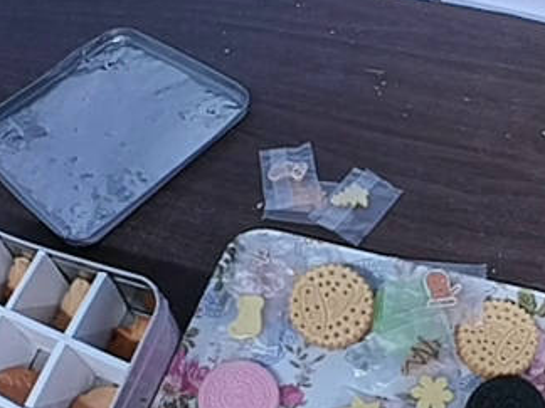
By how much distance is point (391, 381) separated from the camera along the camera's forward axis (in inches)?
11.57

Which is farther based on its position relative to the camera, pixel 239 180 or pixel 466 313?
pixel 239 180

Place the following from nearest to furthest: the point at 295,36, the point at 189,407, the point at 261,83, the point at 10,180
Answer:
the point at 189,407
the point at 10,180
the point at 261,83
the point at 295,36

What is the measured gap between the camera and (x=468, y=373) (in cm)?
28.9

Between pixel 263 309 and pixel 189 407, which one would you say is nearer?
pixel 189 407

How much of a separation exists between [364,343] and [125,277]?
135 mm

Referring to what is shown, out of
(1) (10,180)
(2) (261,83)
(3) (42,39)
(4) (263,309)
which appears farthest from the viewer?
(3) (42,39)

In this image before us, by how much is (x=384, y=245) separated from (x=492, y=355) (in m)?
0.100

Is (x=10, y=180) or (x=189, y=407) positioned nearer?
(x=189, y=407)

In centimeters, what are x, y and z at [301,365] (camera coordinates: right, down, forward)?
(1.6, 9.0, 30.9)

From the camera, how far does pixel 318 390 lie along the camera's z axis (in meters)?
0.299

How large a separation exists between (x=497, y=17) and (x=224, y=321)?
0.389 metres

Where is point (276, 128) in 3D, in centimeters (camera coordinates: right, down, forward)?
(0.3, -5.7, 43.0)

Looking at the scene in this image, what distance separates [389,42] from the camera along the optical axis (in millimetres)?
485

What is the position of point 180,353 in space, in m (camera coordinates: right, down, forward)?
(-0.051, 0.083, 0.307)

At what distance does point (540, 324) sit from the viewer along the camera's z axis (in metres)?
0.305

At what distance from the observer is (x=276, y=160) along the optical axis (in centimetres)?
40.7

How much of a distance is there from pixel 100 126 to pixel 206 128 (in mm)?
92

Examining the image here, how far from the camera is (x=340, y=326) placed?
0.306m

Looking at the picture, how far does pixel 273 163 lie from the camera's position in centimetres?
40.4

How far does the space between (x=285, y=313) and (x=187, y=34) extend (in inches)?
12.14

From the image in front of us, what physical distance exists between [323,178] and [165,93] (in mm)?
161

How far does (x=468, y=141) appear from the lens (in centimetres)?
40.4
